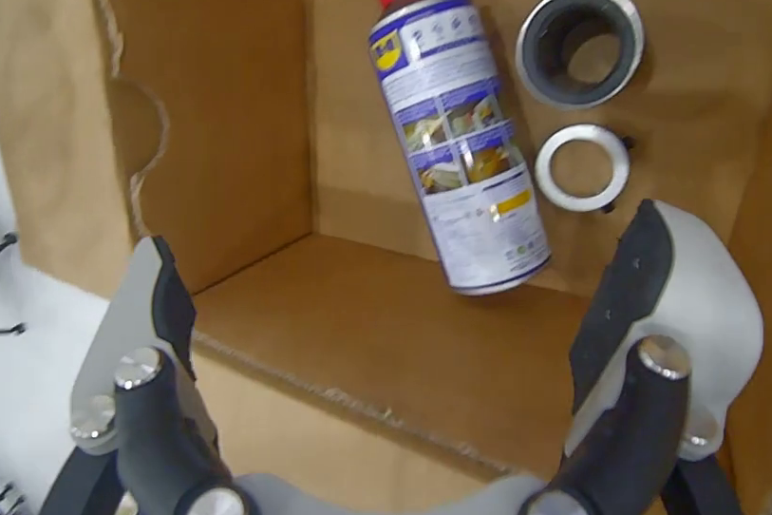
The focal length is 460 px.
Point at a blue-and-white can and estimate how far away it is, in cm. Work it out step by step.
Location: (456, 128)
Edge pixels: (397, 134), (502, 99)
Apparent size = √((502 - 397)² + (134 - 99)²) = 111 px
True size ≈ 6.1 cm
Depth = focal length × true size / apparent size = 460 × 6.1 / 111 = 25.3 cm
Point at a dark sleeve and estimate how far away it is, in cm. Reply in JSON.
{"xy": [579, 46], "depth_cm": 24.8}
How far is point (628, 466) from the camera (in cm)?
6.1
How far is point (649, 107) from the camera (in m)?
0.247
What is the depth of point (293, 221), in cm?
35.2
